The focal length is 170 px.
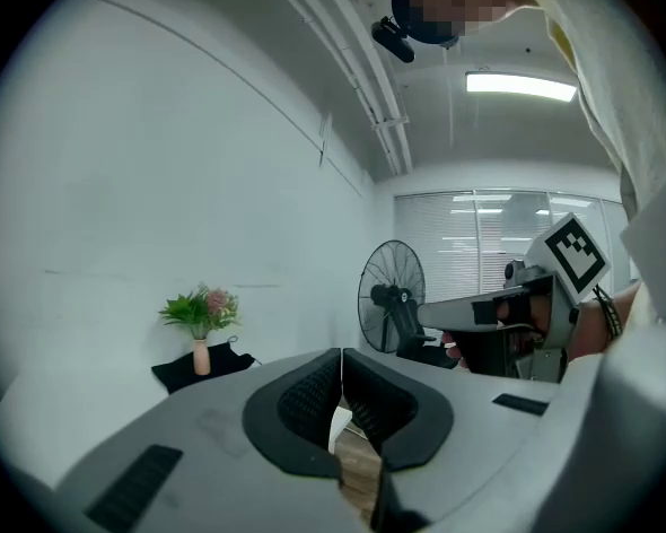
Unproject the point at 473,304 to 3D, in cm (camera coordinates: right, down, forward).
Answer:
(11.9, 3.3, 11.8)

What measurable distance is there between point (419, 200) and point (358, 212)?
0.932 metres

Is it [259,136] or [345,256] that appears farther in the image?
[345,256]

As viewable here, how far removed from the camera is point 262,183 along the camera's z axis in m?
0.798

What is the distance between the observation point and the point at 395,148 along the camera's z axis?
5.664ft

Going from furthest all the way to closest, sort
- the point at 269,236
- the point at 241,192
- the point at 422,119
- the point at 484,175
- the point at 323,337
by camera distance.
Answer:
the point at 422,119 → the point at 484,175 → the point at 323,337 → the point at 269,236 → the point at 241,192

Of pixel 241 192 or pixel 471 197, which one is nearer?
pixel 241 192

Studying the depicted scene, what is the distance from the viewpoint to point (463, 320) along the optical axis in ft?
0.403

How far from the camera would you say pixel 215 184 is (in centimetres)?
58.9

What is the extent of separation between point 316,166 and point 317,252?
65.4 cm

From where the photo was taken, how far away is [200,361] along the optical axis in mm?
451

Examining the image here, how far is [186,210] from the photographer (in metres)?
0.507

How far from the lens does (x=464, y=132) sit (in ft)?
5.389

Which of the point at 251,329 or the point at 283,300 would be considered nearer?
the point at 251,329

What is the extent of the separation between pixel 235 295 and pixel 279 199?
1.840 feet

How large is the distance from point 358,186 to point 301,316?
1.543 metres

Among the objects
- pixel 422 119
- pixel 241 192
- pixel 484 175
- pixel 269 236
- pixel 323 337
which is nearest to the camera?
pixel 241 192

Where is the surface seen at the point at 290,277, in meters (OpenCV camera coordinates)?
(-0.251, 0.064, 0.998)

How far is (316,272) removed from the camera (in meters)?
1.214

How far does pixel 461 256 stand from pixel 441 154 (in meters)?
1.453

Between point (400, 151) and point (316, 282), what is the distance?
1900 millimetres

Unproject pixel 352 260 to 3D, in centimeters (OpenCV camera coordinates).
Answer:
(20.0, -6.3, 171.6)

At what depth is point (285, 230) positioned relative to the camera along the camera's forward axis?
95.2 cm
